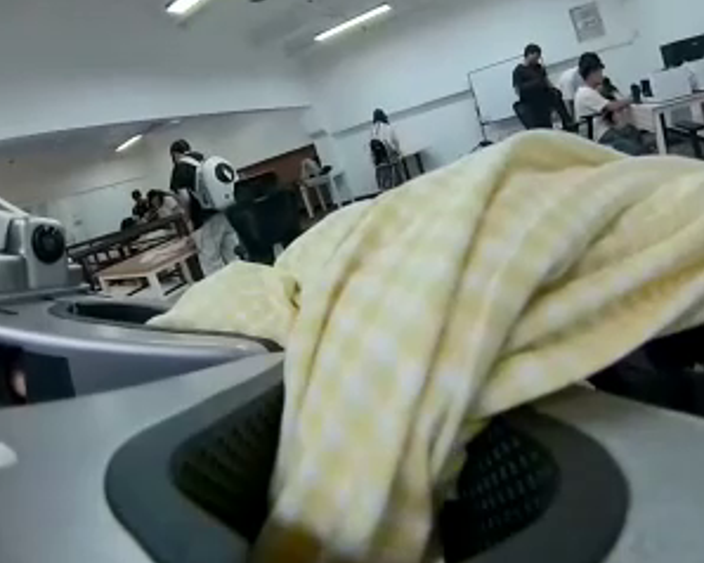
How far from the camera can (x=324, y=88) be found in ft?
16.311

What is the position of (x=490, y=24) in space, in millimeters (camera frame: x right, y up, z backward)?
(1930, 3441, -3835)

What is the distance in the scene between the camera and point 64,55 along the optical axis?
2486mm

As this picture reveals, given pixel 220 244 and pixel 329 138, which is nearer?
pixel 220 244

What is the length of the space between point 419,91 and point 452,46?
818mm

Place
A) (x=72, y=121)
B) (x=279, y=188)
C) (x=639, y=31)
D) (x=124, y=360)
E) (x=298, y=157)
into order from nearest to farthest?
(x=124, y=360) → (x=279, y=188) → (x=72, y=121) → (x=639, y=31) → (x=298, y=157)

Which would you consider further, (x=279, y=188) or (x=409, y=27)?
(x=409, y=27)

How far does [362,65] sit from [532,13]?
2.621 m

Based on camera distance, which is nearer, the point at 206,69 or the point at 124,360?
the point at 124,360

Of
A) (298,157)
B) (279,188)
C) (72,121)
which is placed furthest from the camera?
(298,157)

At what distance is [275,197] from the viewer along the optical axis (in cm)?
228.1

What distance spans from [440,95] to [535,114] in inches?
94.41

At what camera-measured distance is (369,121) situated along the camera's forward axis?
197.43 inches

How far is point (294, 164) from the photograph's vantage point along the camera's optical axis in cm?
557.3

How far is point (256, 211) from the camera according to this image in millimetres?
2285

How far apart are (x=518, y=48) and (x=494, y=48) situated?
0.341 m

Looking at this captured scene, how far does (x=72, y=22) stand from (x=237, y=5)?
2.023m

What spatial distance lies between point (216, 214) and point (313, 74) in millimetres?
3685

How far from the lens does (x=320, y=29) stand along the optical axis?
4.380 meters

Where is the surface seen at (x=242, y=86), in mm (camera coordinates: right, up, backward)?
(-1618, 2681, -4435)

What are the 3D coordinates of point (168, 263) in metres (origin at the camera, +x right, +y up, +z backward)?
(-1.398, 0.086, -2.624)

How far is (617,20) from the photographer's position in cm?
327.4

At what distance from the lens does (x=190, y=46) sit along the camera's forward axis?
3647mm
